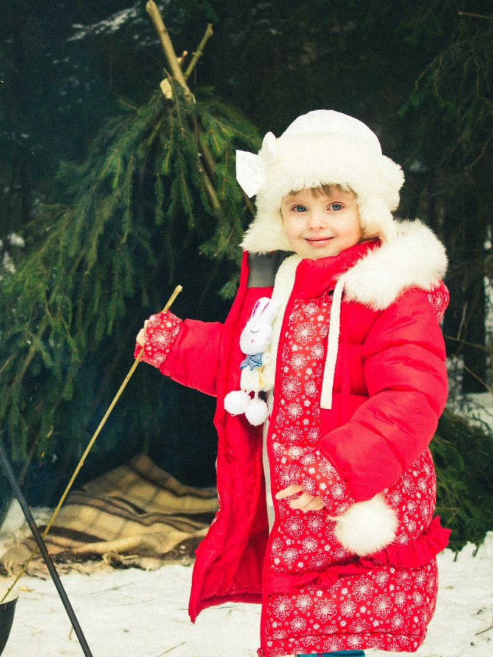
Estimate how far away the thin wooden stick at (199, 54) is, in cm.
382.2
